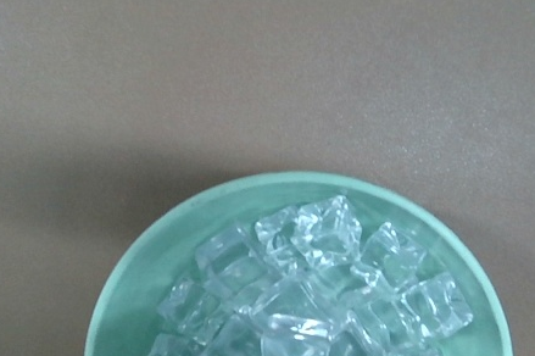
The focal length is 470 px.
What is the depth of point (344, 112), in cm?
18.6
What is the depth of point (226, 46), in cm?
18.3
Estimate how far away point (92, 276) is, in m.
0.194
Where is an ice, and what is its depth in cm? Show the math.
Pixel: (434, 300)
Edge pixels: (423, 282), (452, 333)
Apparent size = sqrt((452 - 423)^2 + (333 - 282)^2) = 59 px
Physical size: about 2.0 cm
Depth = focal length * physical size / apparent size = 470 * 2.0 / 59 = 15.9 cm
